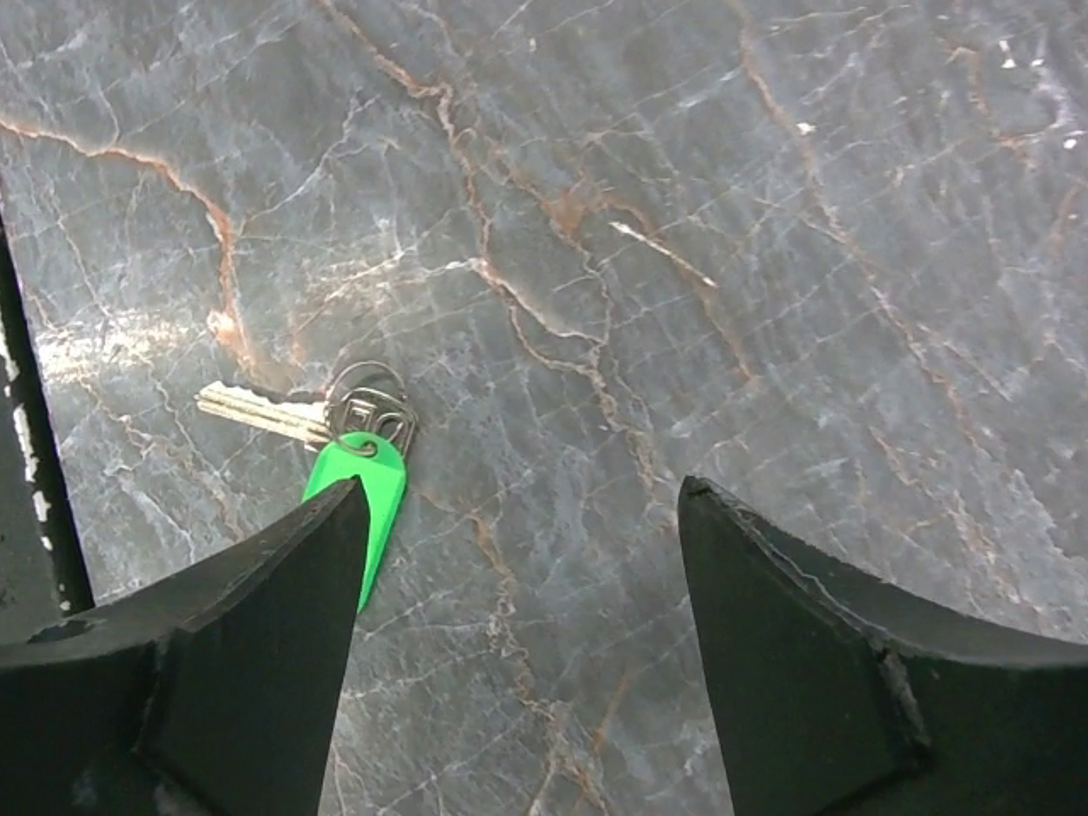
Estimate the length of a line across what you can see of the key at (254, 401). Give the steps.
Real span: about 3.0 cm
Edges: (209, 385), (327, 427)
Apparent span = sqrt((327 - 209)^2 + (427 - 385)^2) = 125 px
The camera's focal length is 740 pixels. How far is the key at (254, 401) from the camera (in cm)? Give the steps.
Distance from the camera = focal length * real span / apparent span = 740 * 3.0 / 125 = 17.8 cm
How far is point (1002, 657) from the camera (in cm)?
6.2
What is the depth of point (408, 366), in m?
0.187
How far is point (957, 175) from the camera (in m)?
0.219
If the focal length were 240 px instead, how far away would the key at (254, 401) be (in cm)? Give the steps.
Distance from the camera = focal length * real span / apparent span = 240 * 3.0 / 125 = 5.8 cm
